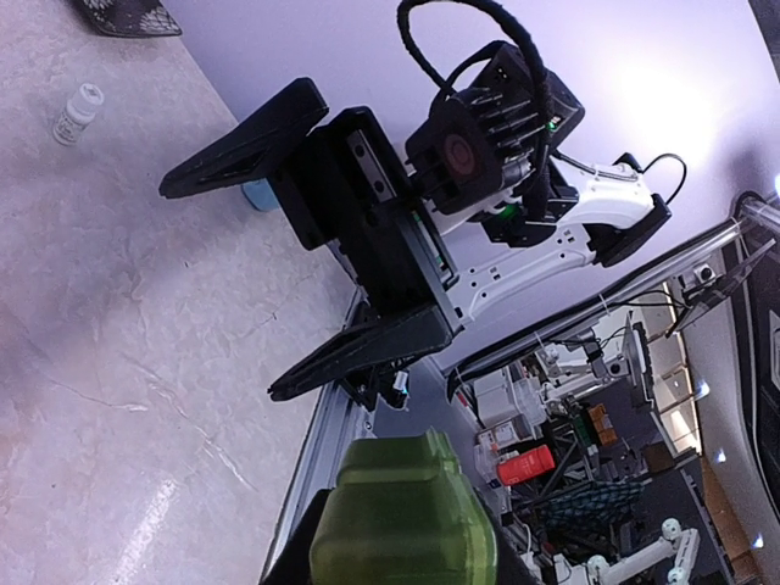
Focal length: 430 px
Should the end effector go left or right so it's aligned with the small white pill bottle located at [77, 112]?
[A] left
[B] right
[A] left
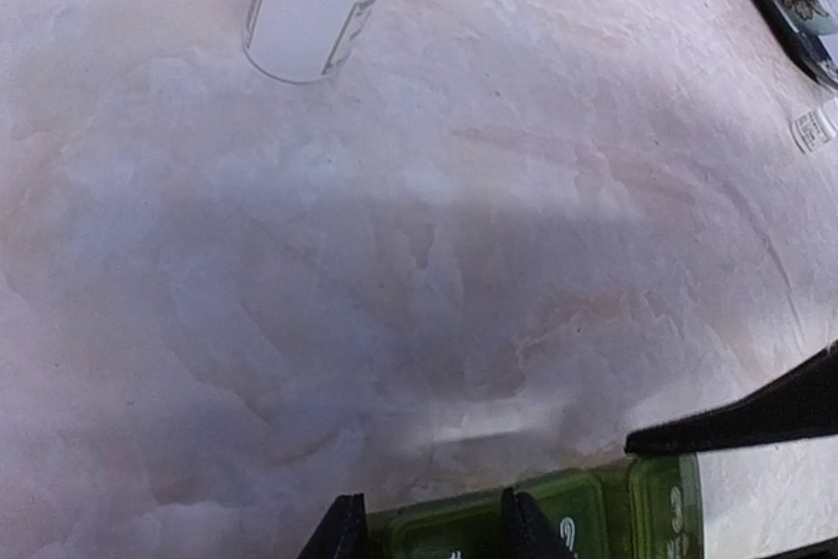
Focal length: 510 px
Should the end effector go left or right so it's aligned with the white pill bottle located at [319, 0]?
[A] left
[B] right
[A] left
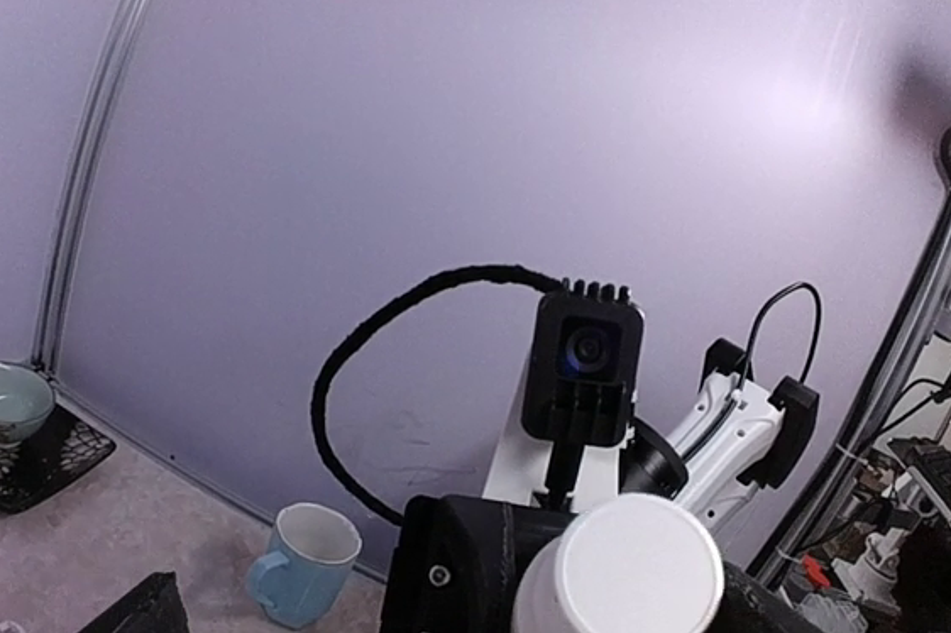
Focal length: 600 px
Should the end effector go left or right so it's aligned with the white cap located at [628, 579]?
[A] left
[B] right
[B] right
